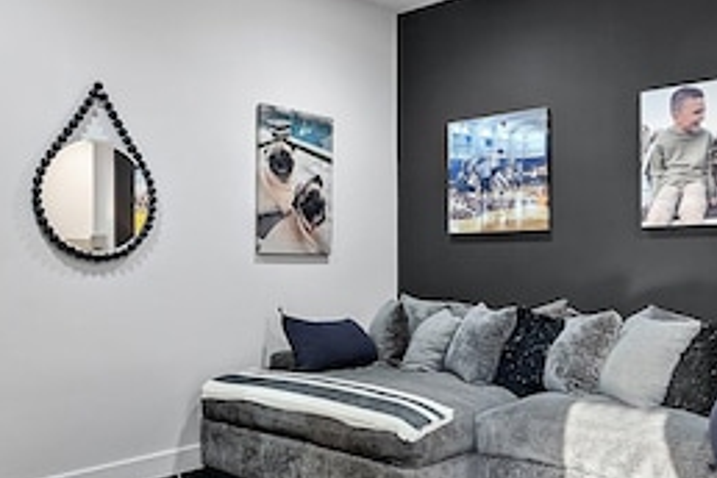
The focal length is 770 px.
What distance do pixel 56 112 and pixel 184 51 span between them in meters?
0.81

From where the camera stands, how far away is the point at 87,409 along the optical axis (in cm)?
365

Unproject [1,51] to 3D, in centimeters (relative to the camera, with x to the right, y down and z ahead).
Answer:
(-156, -82, 342)

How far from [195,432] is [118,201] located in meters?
1.28

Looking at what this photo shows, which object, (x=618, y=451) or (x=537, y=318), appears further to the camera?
(x=537, y=318)

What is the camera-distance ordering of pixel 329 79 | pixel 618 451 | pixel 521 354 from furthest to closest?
pixel 329 79
pixel 521 354
pixel 618 451

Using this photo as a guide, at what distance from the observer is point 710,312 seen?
3.88 meters

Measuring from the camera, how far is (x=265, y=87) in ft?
14.8

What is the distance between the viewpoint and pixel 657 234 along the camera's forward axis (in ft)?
13.3

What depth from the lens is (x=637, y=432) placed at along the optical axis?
305 cm

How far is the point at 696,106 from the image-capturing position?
3920 millimetres

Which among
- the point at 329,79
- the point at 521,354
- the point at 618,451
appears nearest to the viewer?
the point at 618,451

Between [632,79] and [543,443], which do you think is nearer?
[543,443]

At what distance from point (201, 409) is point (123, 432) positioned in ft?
1.45

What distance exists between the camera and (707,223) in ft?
12.7

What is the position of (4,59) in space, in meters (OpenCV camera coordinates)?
(-1.55, -0.78, 3.42)

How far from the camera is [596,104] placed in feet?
14.3

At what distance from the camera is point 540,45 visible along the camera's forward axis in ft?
15.2

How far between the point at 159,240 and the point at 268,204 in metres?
0.75

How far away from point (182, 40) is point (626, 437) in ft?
9.58

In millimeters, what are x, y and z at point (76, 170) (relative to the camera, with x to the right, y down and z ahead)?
(-1318, -317, 3644)

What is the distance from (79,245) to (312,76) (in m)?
1.87
